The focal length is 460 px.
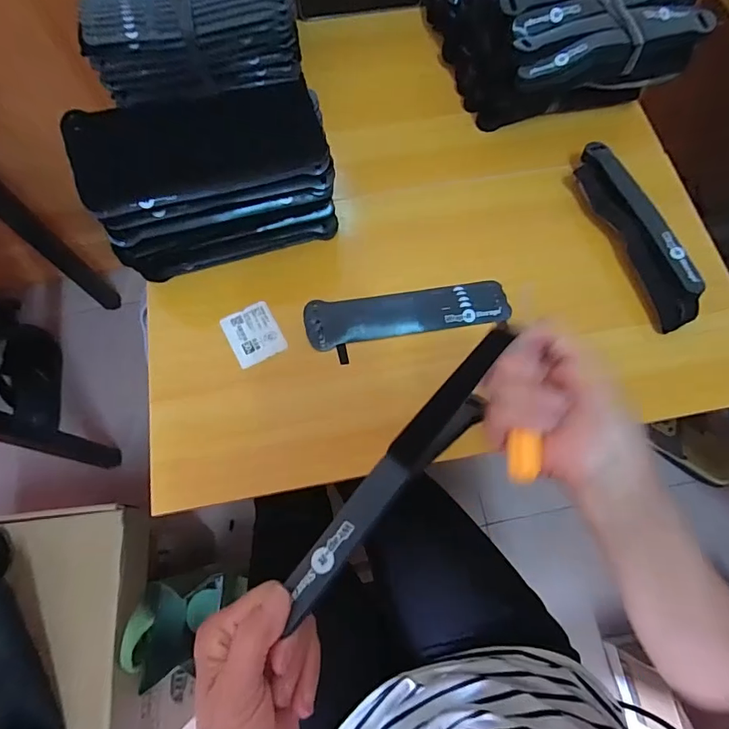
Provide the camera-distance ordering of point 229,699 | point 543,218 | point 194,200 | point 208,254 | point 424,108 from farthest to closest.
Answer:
point 424,108 > point 543,218 > point 208,254 > point 194,200 > point 229,699

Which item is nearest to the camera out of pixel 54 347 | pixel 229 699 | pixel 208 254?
pixel 229 699

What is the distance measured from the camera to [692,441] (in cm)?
92.4

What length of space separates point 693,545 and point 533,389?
0.139 metres

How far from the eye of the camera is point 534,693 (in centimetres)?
36.6

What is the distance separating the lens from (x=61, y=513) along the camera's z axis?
1.714 feet

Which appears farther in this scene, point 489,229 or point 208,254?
point 489,229

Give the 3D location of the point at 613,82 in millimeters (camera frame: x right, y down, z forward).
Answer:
(271, -307, 491)

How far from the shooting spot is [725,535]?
2.925 ft

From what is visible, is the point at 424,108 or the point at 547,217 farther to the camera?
the point at 424,108

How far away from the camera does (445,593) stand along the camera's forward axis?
48.3 cm

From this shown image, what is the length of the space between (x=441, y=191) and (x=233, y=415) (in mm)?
341

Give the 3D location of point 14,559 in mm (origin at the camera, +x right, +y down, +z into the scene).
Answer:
(-392, 219, 513)

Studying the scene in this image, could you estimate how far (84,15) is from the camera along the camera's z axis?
425mm

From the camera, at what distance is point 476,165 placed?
52.9 centimetres

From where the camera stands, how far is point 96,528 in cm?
51.7

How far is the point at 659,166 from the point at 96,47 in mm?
601

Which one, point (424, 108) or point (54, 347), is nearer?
point (424, 108)

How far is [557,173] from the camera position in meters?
0.513

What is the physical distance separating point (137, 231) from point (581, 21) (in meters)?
0.471

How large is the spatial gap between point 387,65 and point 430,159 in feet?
0.504

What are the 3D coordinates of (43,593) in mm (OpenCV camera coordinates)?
(-352, 251, 502)

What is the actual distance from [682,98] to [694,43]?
2.714ft
